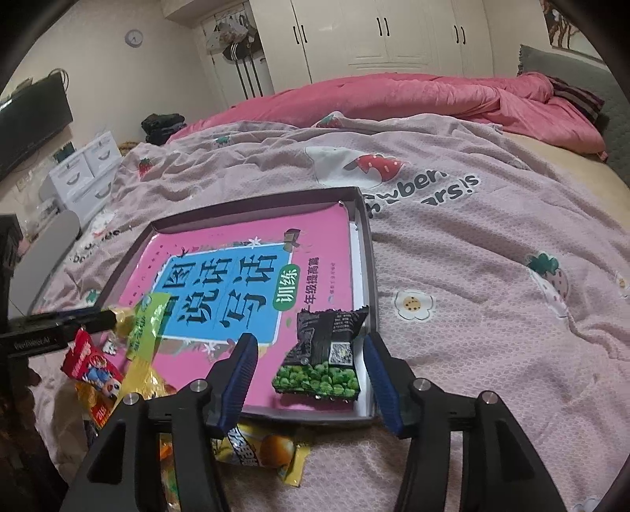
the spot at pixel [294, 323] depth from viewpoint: 7.1 inches
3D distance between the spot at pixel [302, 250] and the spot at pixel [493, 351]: 7.4 inches
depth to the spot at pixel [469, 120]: 20.1 inches
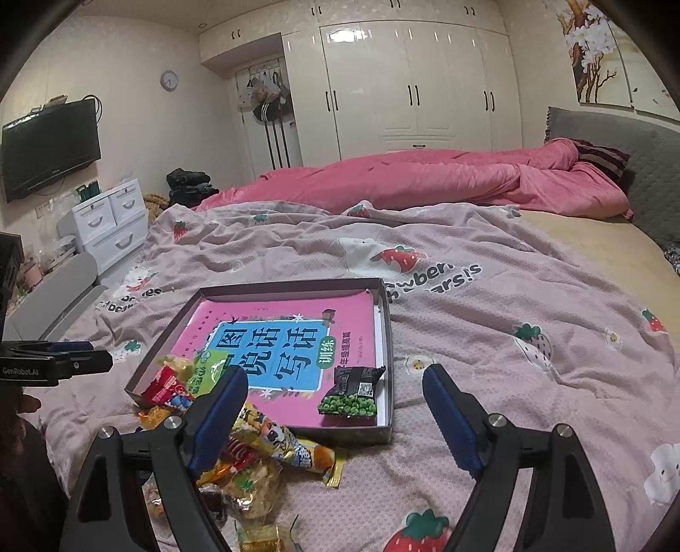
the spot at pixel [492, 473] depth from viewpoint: 1.9 inches
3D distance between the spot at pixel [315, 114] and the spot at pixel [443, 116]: 50.1 inches
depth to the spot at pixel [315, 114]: 83.4 inches
